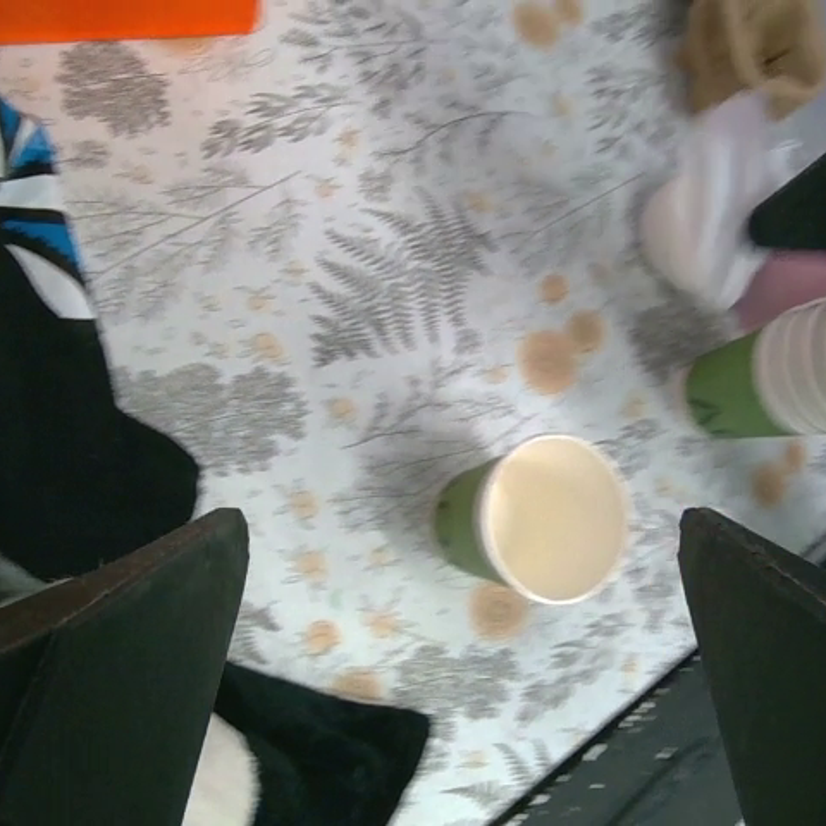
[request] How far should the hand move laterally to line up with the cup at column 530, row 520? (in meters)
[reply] Roughly 0.032 m to the right for the cup at column 530, row 520.
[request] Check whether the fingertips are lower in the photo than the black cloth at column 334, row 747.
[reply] No.
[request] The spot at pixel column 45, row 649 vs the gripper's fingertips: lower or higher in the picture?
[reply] The spot at pixel column 45, row 649 is lower in the picture.
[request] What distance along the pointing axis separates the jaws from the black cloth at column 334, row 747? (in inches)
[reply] About 1.5 in along the axis.
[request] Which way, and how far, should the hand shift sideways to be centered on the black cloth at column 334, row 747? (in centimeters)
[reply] 7.5 cm to the left, approximately.
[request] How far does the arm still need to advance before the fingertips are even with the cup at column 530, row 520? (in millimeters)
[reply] About 142 mm, forward only.
